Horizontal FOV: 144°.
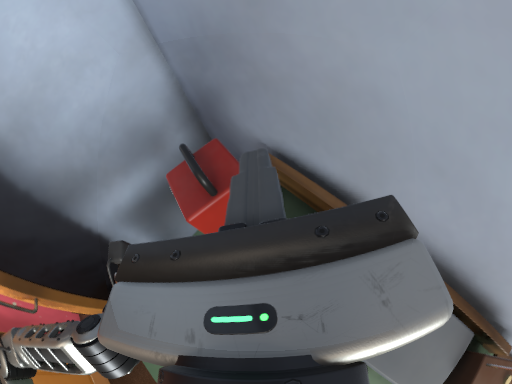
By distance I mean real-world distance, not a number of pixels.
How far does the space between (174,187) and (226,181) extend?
72mm

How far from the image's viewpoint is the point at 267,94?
0.950 feet

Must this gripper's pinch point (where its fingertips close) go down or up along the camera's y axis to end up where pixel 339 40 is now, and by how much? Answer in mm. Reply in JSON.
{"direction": "up", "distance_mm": 113}

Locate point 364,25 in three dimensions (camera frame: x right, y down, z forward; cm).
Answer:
(8.7, -13.3, 10.7)

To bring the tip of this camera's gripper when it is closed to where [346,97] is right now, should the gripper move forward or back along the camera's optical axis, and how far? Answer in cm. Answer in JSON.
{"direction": "forward", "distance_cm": 3.5}

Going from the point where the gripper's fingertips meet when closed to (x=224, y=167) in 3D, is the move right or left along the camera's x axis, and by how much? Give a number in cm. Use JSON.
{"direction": "left", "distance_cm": 3.8}

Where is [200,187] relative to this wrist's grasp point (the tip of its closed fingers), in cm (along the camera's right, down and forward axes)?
(-6.5, 1.7, 8.0)

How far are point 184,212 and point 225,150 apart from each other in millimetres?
92

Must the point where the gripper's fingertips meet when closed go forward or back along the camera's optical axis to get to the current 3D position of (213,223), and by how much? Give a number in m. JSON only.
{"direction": "forward", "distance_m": 0.094}

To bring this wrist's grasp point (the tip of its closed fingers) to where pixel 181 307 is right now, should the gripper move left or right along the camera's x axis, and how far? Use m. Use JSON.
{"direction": "left", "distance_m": 0.022}

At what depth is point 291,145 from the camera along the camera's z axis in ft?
1.176

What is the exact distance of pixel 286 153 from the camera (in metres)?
0.398

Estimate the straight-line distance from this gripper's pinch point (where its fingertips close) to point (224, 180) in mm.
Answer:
85

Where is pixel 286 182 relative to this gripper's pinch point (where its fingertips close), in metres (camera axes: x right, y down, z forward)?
(0.060, 0.004, 0.249)

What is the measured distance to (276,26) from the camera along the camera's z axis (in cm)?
16.9

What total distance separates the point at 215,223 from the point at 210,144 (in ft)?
0.344

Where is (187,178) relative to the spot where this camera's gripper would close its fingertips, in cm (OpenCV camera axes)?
(-8.6, 0.6, 9.3)

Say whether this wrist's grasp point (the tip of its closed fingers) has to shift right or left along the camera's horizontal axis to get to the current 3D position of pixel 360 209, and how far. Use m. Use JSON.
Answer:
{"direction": "right", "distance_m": 0.034}

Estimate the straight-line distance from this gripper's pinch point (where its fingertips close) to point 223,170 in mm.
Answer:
92

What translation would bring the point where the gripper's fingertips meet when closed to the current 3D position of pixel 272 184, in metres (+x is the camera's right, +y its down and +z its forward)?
(0.008, 0.019, -0.045)
